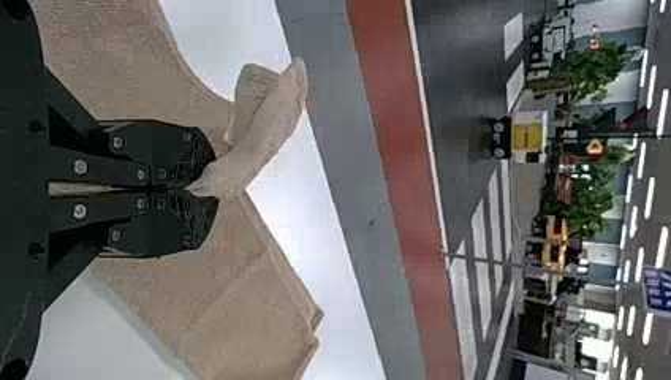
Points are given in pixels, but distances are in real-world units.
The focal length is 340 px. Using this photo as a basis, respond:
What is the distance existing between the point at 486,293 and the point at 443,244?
2199 mm

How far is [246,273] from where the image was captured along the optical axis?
1.352 feet

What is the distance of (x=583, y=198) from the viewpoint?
30.787 ft

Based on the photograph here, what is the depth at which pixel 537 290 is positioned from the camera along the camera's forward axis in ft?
24.382

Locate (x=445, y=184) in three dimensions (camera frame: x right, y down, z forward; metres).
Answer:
(1.123, -0.042, 3.504)

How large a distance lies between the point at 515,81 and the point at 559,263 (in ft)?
13.365

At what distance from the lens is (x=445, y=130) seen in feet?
11.281

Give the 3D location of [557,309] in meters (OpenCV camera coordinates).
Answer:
(5.160, 2.812, 7.884)

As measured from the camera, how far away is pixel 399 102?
2622mm

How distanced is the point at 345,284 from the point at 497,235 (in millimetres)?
5515

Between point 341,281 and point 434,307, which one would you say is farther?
point 434,307

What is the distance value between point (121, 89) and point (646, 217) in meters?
11.422

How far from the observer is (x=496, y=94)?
515.8 cm

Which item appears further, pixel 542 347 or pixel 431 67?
pixel 542 347

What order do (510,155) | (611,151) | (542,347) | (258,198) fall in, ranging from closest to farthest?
(258,198) → (510,155) → (542,347) → (611,151)

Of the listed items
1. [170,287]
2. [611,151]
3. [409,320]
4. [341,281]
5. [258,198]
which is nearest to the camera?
[170,287]

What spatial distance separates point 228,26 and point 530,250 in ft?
28.578

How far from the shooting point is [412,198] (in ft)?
9.554

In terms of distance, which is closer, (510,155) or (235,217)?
(235,217)

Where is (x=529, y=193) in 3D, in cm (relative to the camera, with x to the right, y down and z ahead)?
(450.0, 12.6, 791.9)

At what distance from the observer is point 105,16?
0.291m

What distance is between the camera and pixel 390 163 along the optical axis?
101.14 inches

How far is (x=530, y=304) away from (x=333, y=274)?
863.6 centimetres
